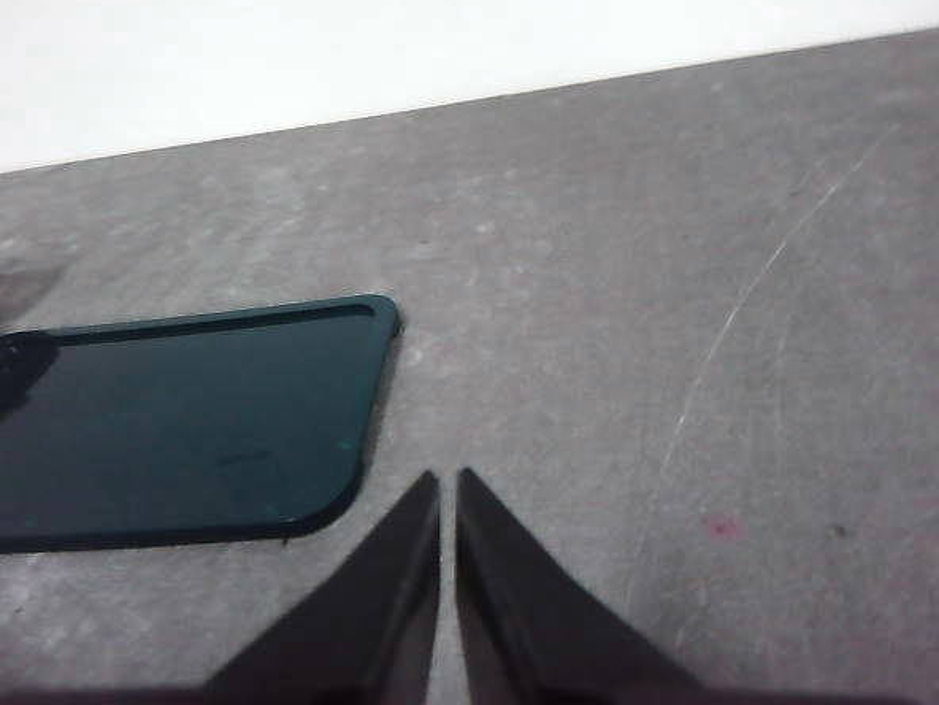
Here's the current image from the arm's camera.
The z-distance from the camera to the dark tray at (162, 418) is 35.1 centimeters.
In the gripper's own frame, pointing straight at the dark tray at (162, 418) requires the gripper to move down.
